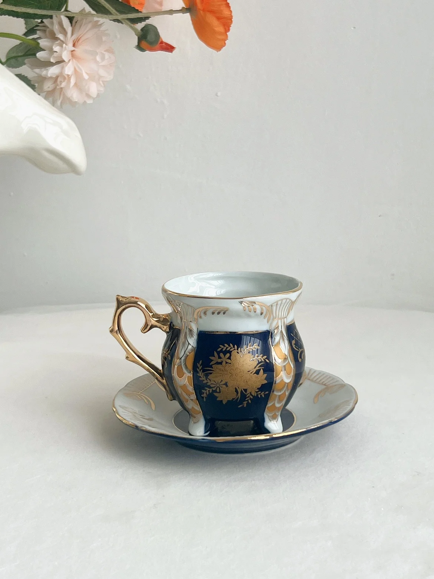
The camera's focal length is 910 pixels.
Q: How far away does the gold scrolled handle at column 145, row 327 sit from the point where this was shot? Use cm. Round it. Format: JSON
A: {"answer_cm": 52}
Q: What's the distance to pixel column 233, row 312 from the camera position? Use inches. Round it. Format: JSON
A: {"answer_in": 19}
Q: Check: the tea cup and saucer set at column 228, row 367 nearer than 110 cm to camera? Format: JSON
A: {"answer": true}
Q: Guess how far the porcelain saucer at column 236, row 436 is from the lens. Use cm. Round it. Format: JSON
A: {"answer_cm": 49}
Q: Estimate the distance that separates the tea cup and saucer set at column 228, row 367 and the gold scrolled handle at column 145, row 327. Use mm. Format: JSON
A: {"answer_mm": 63}
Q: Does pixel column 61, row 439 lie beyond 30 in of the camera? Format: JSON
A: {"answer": false}
